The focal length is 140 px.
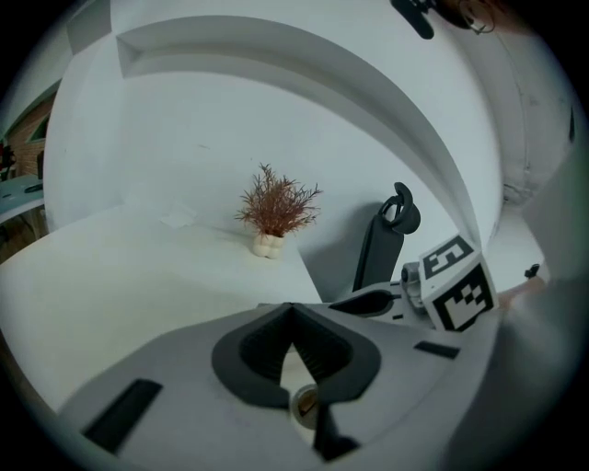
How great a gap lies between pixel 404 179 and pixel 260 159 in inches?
26.83

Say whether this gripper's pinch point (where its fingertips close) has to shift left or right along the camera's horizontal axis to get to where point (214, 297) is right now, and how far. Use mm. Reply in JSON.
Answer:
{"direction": "left", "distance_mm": 157}

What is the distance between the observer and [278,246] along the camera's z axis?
16.58 inches

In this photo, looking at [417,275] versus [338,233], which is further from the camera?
[338,233]

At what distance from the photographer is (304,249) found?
0.599 metres

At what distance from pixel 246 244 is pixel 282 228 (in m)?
0.153

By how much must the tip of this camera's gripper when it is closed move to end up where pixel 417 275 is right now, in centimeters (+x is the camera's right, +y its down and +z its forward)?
(12.9, -0.9, 1.2)

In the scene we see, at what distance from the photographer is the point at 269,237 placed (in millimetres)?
400

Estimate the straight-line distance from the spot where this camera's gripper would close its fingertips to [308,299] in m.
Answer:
0.232

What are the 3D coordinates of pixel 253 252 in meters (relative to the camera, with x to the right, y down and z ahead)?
(-0.128, 0.053, 0.421)

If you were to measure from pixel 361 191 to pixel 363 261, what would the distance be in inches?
12.80

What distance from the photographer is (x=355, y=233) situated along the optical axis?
62.4cm

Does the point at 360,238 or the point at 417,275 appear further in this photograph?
the point at 360,238

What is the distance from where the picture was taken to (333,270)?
2.260 feet

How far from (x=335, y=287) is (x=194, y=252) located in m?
0.700

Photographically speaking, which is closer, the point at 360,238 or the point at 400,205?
the point at 400,205

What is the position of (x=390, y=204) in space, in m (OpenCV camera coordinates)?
(0.420, -0.136, 0.529)

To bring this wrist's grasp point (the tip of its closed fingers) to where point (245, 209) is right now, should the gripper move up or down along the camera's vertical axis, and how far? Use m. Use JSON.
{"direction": "up", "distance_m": 0.149}

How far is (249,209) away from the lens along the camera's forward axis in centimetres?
39.5

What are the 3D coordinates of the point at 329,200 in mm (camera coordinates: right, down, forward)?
(136, -142, 532)

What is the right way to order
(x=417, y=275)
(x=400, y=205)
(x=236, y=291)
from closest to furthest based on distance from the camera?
1. (x=417, y=275)
2. (x=236, y=291)
3. (x=400, y=205)

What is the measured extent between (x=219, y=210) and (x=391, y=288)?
0.526 meters

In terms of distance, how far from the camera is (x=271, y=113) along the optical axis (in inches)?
14.50

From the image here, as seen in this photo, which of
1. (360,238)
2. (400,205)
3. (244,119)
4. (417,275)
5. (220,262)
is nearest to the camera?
(417,275)

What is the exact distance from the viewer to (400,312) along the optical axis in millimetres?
114

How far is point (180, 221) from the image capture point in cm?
41.6

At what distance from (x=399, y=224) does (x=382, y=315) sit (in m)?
0.358
